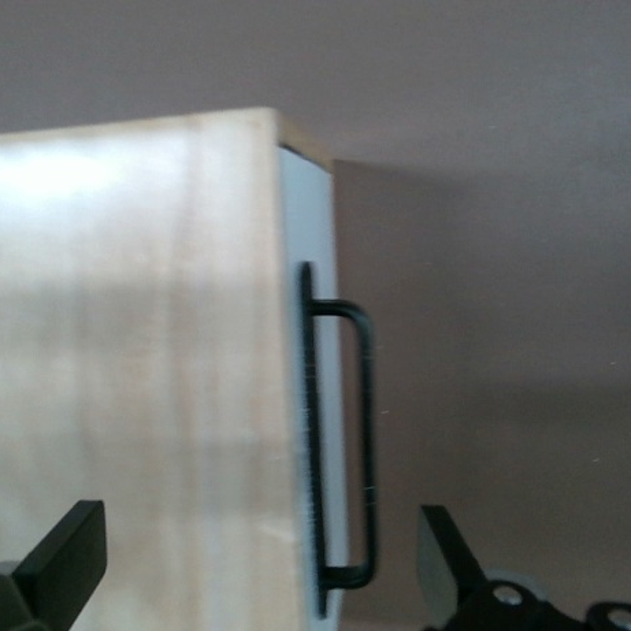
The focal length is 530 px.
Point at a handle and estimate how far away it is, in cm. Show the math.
Pixel: (333, 575)
Opposite edges: (336, 300), (351, 587)
Apparent size = √((351 − 336)² + (587 − 300)²) = 287 px
Real size ≈ 16.6 cm
Depth = focal length × real size ÷ apparent size = 530 × 16.6 ÷ 287 = 30.7 cm
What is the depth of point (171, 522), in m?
0.256
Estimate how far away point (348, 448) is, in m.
0.454
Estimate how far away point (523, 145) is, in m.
0.383
